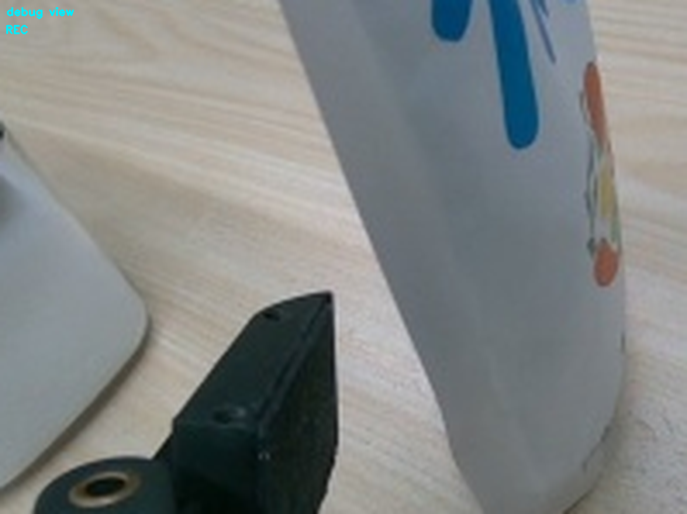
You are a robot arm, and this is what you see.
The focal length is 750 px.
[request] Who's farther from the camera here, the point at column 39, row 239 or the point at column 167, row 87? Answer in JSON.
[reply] {"answer": "point at column 167, row 87"}
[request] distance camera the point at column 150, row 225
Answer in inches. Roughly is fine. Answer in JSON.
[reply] {"answer_in": 10}
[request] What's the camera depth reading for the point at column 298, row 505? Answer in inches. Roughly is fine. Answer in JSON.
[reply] {"answer_in": 3}
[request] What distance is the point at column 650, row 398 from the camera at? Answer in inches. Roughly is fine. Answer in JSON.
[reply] {"answer_in": 6}
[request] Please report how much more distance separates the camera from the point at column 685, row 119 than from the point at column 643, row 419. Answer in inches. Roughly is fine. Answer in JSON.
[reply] {"answer_in": 2}
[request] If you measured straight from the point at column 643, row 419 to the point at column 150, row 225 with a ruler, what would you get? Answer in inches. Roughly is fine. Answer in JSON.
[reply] {"answer_in": 6}
